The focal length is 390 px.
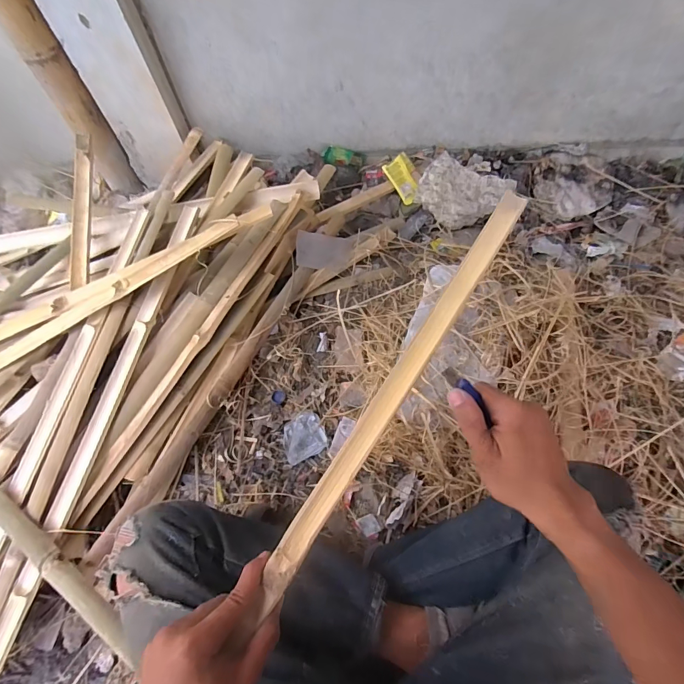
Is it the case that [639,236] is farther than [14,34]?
Yes

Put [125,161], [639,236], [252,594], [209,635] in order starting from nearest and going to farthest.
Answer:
[209,635] < [252,594] < [639,236] < [125,161]

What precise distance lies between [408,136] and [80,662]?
4.327 feet

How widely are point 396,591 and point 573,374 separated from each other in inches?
19.58

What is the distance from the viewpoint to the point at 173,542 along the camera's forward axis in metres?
0.514

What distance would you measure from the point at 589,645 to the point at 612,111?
3.770 feet

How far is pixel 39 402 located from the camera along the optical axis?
752 mm

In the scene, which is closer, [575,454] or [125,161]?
[575,454]

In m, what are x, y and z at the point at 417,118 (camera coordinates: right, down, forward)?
(0.202, -0.584, 1.046)

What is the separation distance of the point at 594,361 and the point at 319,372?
0.559m

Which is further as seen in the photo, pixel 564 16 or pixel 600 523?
pixel 564 16

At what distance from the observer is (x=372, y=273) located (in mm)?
978

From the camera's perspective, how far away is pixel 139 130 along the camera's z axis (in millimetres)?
1051

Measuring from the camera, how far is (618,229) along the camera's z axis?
0.990 m

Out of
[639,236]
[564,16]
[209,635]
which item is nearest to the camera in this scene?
[209,635]

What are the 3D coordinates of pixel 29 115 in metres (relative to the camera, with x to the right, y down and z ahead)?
(-0.872, -0.632, 1.180)

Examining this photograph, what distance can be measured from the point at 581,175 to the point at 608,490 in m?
0.885

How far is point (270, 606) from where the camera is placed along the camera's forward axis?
32.2 cm

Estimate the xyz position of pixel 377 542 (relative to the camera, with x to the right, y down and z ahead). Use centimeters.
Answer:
(6.6, 35.8, 67.6)

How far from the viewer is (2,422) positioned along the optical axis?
0.787 m

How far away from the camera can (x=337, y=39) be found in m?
0.900

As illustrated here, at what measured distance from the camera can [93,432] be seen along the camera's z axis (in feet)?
2.385

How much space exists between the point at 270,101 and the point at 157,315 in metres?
0.623
